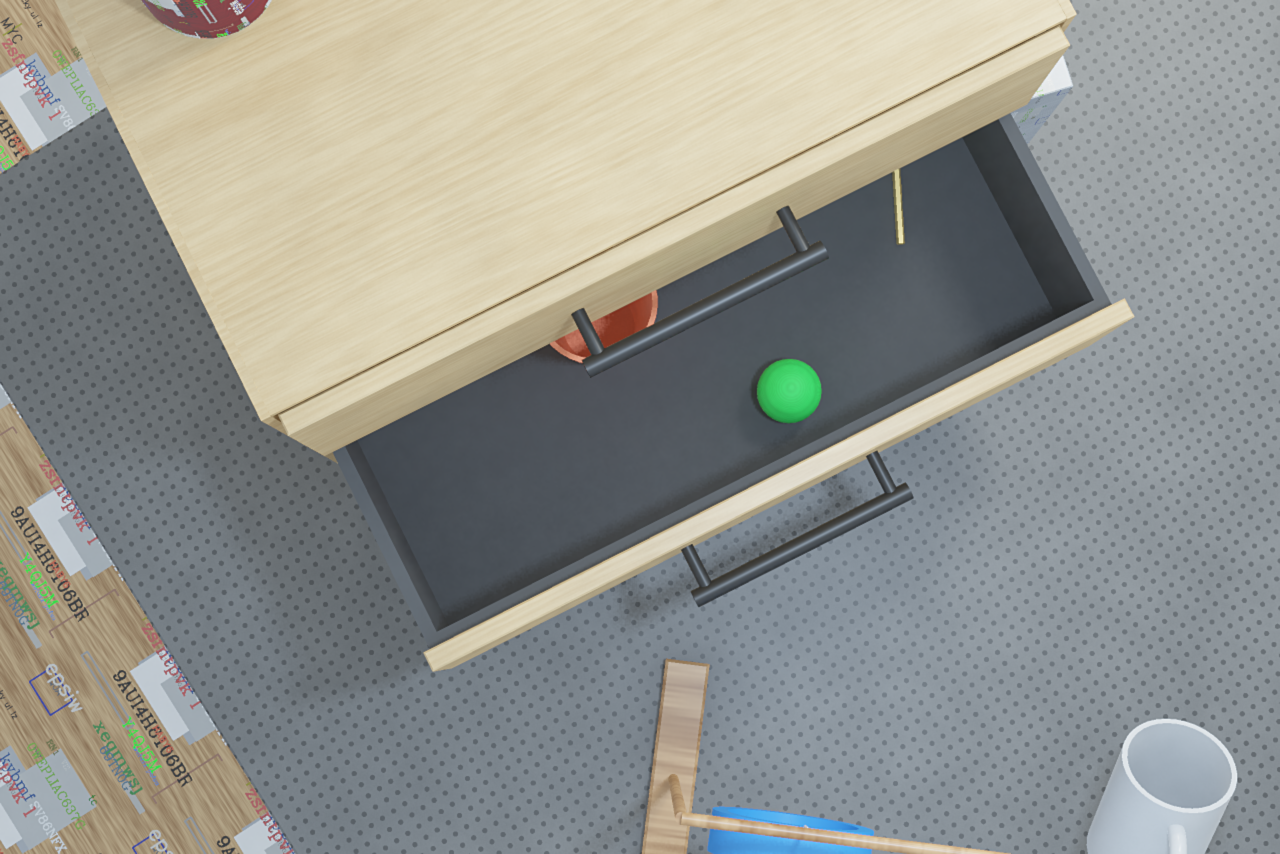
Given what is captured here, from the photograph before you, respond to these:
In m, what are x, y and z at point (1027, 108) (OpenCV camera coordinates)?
(0.246, -0.202, 1.420)

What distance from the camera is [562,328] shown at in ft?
4.056

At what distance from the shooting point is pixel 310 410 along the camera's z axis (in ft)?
3.714

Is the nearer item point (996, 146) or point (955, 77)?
point (955, 77)

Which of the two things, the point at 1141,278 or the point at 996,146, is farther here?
the point at 1141,278

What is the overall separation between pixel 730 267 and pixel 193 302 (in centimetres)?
39.7

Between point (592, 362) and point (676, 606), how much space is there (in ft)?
1.254

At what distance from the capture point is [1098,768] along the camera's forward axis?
1528 millimetres

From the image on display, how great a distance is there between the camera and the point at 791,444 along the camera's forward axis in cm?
140.0

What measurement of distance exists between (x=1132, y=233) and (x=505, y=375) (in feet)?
1.536

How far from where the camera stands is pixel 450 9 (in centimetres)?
114.4

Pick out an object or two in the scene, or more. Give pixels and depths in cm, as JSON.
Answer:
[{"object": "ball", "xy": [789, 391], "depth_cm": 136.3}]

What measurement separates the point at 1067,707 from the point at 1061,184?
364 millimetres

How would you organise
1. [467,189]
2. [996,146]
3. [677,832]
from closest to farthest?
[467,189], [996,146], [677,832]

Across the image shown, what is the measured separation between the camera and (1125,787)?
1.311 meters

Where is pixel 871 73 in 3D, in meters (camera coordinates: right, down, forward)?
(0.118, -0.180, 1.140)

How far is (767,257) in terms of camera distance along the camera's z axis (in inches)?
55.56

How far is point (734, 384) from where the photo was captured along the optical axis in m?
1.404
